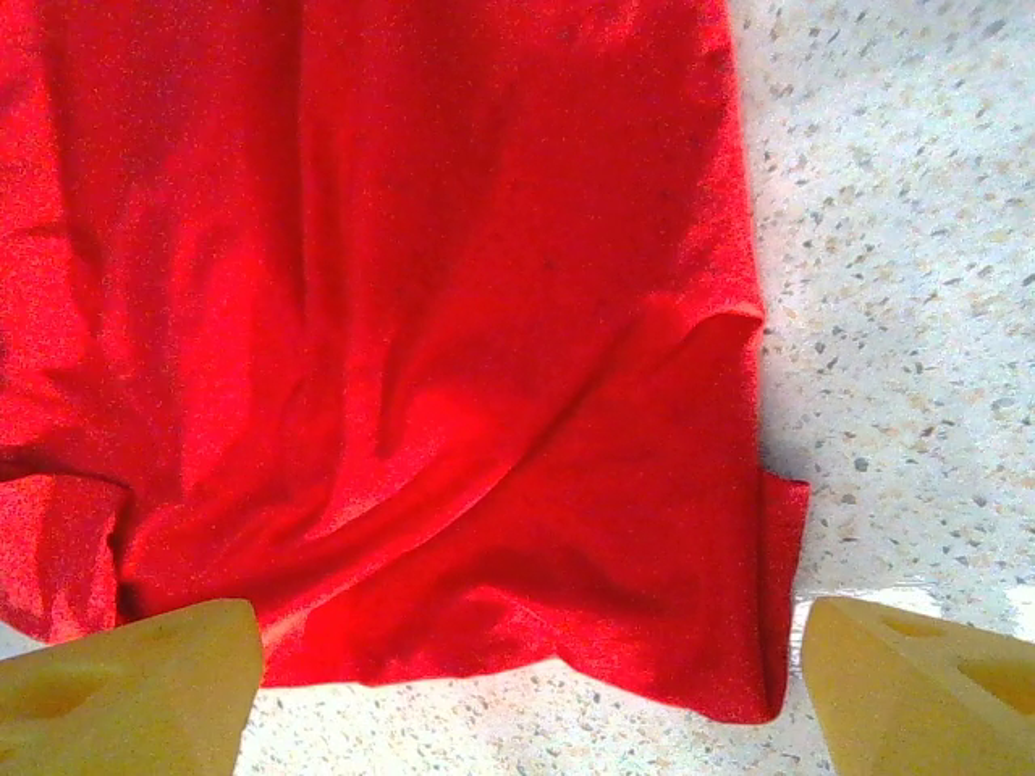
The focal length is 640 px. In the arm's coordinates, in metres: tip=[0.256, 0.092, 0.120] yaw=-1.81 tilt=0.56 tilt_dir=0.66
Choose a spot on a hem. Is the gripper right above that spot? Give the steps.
Hem: pixel (649, 645)
Going straight down, the gripper lands at: (690, 469)
Gap right in the image ≈ -0.011 m
Gap up in the image ≈ -0.057 m
Image right, in the arm's axes = (cos(yaw), sin(yaw)) = (cos(-1.81), sin(-1.81)) = (-0.237, -0.972)
Image up, in the arm's axes = (-sin(yaw), cos(yaw)) = (0.972, -0.237)
Move = gap right · image right + gap up · image up = -0.011 · (-0.237, -0.972) + (-0.057) · (0.972, -0.237) = (-0.053, 0.024) m
New position = tip + move = (0.256, 0.092) + (-0.053, 0.024) = (0.203, 0.116) m
Distance to move = √((-0.053)² + 0.024²) = 0.058 m
Lined up (within 0.02 m)? 0.058 ≥ 0.02, so no
